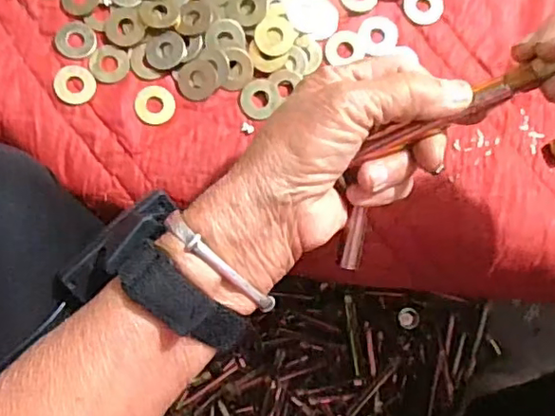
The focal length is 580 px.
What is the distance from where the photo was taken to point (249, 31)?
1.200ft

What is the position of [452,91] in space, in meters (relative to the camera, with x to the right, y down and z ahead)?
(0.077, -0.052, 0.272)

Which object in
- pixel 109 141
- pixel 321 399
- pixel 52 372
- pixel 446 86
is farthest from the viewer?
pixel 321 399

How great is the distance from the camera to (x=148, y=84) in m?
0.36

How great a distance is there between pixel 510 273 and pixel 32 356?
0.29 metres

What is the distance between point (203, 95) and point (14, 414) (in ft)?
0.70

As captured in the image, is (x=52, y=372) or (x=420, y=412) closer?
(x=52, y=372)

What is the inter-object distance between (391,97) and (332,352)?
48.6cm

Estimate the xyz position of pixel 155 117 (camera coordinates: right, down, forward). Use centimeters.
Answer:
(-7.6, -5.5, 35.6)

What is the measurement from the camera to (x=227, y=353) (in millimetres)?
682

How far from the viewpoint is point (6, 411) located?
24.2 centimetres

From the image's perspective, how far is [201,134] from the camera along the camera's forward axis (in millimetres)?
360

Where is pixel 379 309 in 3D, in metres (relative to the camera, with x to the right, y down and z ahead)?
(0.122, 0.123, 0.711)

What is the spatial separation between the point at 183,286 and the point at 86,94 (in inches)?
6.41

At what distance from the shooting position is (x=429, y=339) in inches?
29.78

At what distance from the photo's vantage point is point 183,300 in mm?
254

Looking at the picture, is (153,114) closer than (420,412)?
Yes

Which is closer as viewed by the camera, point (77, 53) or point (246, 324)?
point (77, 53)

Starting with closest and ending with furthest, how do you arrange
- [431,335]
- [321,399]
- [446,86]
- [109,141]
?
[446,86]
[109,141]
[321,399]
[431,335]

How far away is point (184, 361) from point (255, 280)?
0.05 m

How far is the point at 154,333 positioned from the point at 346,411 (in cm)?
48.0

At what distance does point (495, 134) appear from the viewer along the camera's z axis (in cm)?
37.9

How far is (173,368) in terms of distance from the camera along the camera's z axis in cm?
26.7
